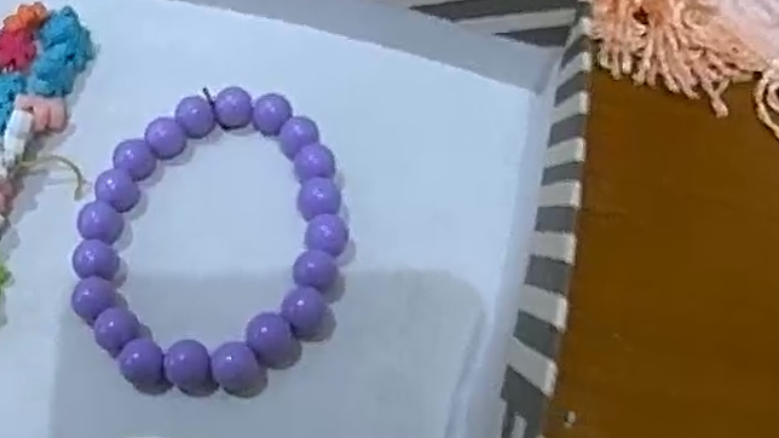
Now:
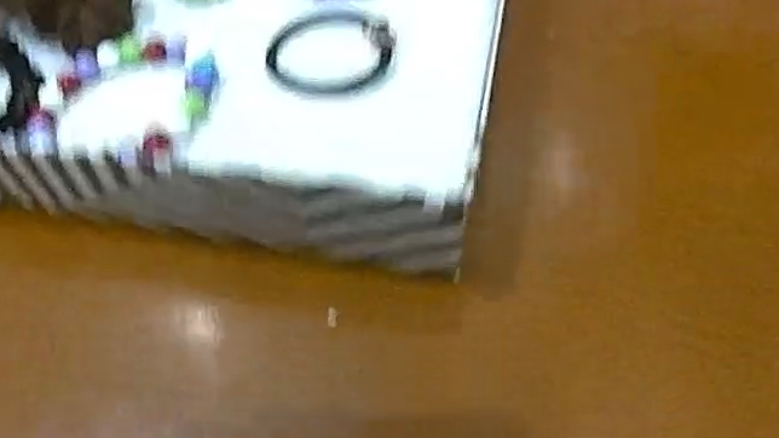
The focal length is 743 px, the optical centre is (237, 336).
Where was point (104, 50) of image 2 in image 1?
out of view
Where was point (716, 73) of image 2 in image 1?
out of view
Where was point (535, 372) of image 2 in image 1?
out of view
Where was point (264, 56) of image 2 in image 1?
out of view
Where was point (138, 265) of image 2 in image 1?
out of view
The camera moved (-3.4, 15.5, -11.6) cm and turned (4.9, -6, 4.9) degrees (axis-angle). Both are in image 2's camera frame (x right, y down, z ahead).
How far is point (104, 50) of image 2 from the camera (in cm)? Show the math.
Same point in image 1: out of view, so can't triangulate
Depth ≈ 26.7 cm
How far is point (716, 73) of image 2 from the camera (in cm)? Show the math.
Same point in image 1: out of view, so can't triangulate
Depth ≈ 22.0 cm
